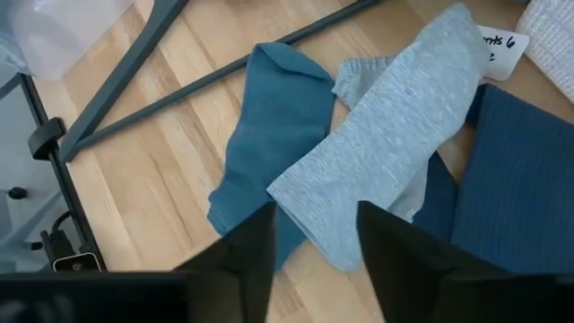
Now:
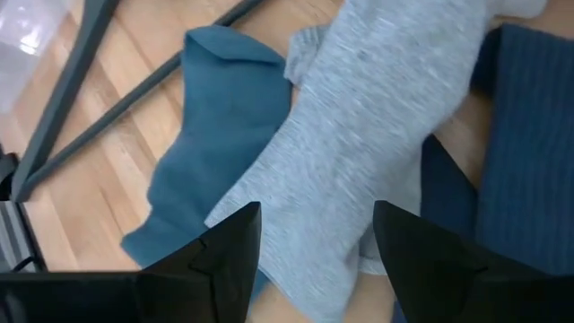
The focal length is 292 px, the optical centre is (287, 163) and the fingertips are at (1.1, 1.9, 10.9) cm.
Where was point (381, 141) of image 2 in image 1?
[415, 144]
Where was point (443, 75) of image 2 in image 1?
[453, 110]
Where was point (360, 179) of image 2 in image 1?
[399, 166]
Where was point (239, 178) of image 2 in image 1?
[298, 160]
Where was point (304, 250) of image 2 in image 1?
[346, 213]
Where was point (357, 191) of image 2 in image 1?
[397, 173]
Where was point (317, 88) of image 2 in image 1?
[371, 106]
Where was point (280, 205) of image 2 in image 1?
[331, 180]
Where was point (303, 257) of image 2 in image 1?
[344, 218]
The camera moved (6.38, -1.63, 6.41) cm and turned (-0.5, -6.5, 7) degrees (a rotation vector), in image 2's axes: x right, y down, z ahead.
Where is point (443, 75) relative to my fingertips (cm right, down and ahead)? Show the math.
Match in image 1: (453, 110)
Lens distortion: small
Without the rotation = (453, 110) rotated by (0.5, 6.5, -7) degrees = (492, 80)
Parallax in x = 492 - 443 = 49 px
Pixels from centre = 492 - 287 = 205 px
Depth = (focal length * move right - pixels from centre * move ahead) / parallax = (292 * 6.38 - 205 * 6.41) / 49 = (1862.96 - 1314.05) / 49 = 548.91 / 49 = 11.2 cm
Right of the camera = (x - centre x) * depth / focal length = (443 - 287) * 11.2 / 292 = 6.0 cm
Down from the camera = (y - centre y) * depth / focal length = (75 - 163) * 11.2 / 292 = -3.4 cm
From the fingertips = (right, down, depth) - fingertips = (6.0, -3.4, 11.2) - (1.1, 1.9, 10.9) = (4.9, -5.3, 0.3) cm
Would the fingertips close on that exact spot? no
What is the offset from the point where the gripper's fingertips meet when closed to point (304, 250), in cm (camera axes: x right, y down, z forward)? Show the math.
Match in image 1: (346, 213)
Lens distortion: small
Without the rotation = (346, 213) rotated by (0.5, 6.5, -7) degrees = (387, 202)
Parallax in x = 387 - 304 = 83 px
Pixels from centre = 387 - 287 = 100 px
Depth = (focal length * move right - pixels from centre * move ahead) / parallax = (292 * 6.38 - 100 * 6.41) / 83 = (1862.96 - 641) / 83 = 1221.96 / 83 = 14.7 cm
Right of the camera = (x - centre x) * depth / focal length = (304 - 287) * 14.7 / 292 = 0.9 cm
Down from the camera = (y - centre y) * depth / focal length = (250 - 163) * 14.7 / 292 = 4.4 cm
From the fingertips = (right, down, depth) - fingertips = (0.9, 4.4, 14.7) - (1.1, 1.9, 10.9) = (-0.2, 2.5, 3.8) cm
Would the fingertips close on that exact spot? no
